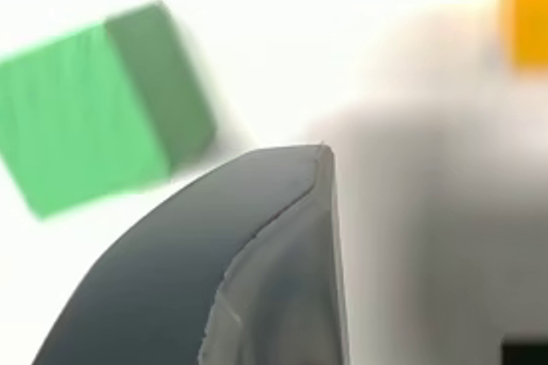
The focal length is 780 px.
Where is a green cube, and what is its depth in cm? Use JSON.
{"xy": [94, 116], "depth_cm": 17.8}
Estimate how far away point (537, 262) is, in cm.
22.0
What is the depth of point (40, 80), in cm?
17.6
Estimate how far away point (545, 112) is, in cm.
20.3
